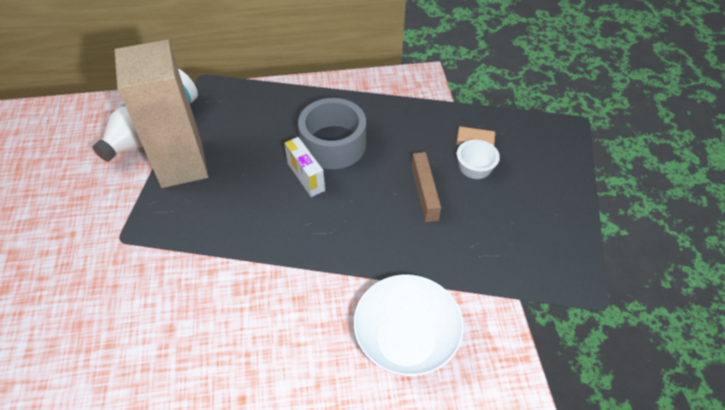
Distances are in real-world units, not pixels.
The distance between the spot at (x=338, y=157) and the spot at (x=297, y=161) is 6.3 cm.
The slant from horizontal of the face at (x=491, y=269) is 0 degrees.
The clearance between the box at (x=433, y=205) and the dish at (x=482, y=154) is 4.4 cm.
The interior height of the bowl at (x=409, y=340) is 4.2 cm.
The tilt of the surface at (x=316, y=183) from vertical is 0 degrees.
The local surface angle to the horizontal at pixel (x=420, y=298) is 55 degrees.
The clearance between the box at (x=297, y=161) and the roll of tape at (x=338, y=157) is 0.6 cm.
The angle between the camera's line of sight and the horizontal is 53 degrees.
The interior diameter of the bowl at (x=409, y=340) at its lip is 11.7 cm.
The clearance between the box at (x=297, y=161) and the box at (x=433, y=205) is 12.7 cm.
